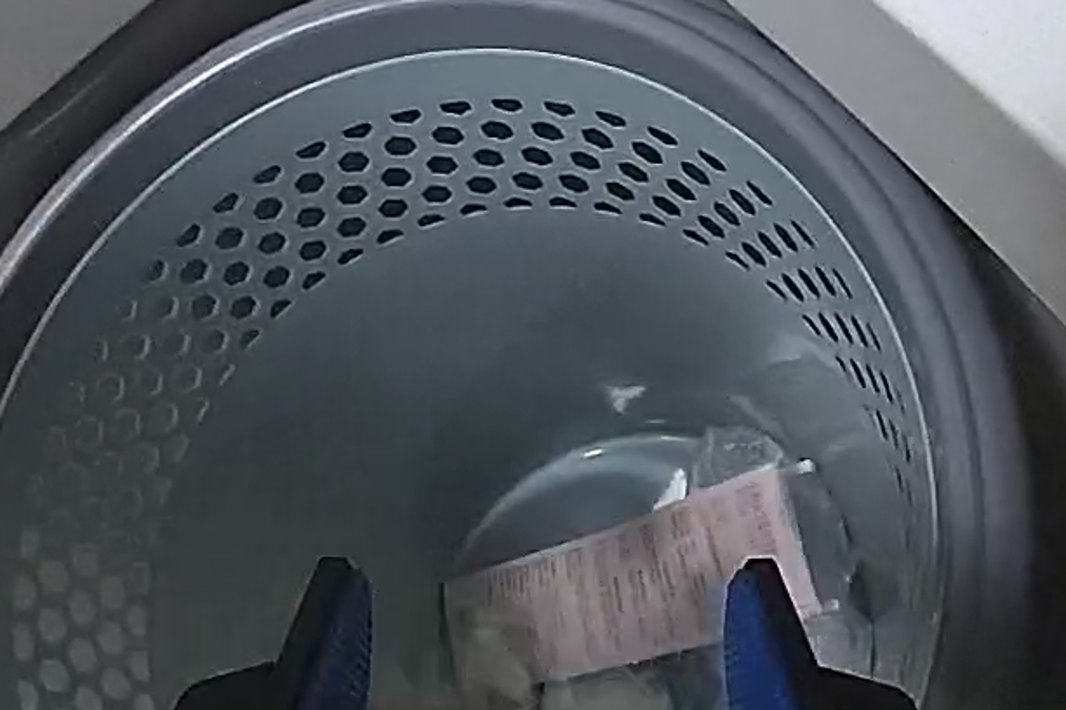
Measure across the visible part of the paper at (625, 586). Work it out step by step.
Real span ≈ 5.1 cm
Edge pixels: (609, 532), (647, 660)
Span in the image = √((647 − 609)² + (660 − 532)²) = 134 px
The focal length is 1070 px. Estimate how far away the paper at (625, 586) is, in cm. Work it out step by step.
Distance = focal length × real span / span in the image = 1070 × 5.1 / 134 = 40.7 cm
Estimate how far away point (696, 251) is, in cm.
29.2
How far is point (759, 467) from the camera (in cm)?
36.8
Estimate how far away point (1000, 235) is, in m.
0.14
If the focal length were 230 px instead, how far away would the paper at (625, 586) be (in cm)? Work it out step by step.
Distance = focal length × real span / span in the image = 230 × 5.1 / 134 = 8.8 cm
